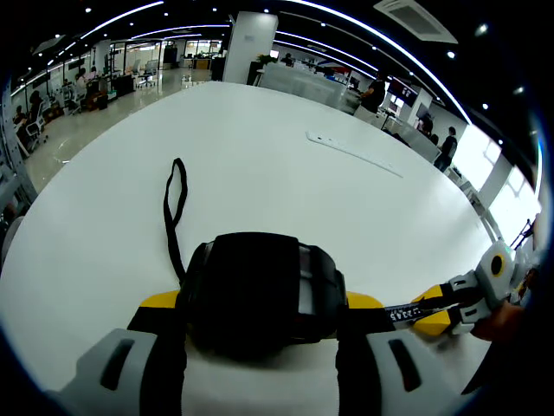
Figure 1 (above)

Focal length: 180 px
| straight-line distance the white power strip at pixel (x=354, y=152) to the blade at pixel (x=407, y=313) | 38.0 centimetres |
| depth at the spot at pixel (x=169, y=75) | 358.3 centimetres |
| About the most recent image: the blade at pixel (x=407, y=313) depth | 13.1 centimetres |
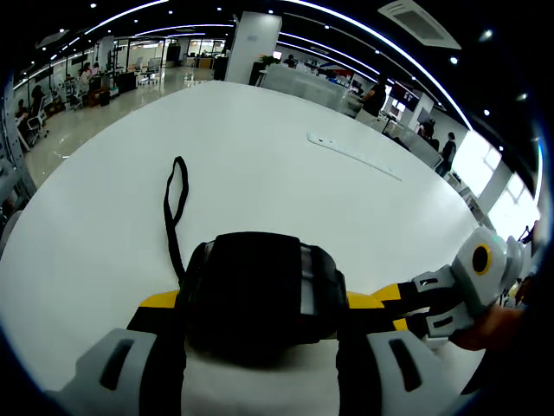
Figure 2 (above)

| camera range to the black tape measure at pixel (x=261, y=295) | 5.7 centimetres |
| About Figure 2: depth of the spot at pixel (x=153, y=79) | 312.2 centimetres |
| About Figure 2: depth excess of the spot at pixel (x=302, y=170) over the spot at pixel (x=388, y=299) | 14.6 centimetres |
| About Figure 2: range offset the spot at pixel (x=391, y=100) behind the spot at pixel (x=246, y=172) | 218.0 centimetres |
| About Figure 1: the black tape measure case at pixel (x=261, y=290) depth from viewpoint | 6.1 centimetres |
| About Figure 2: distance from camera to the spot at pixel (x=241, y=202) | 19.7 centimetres |
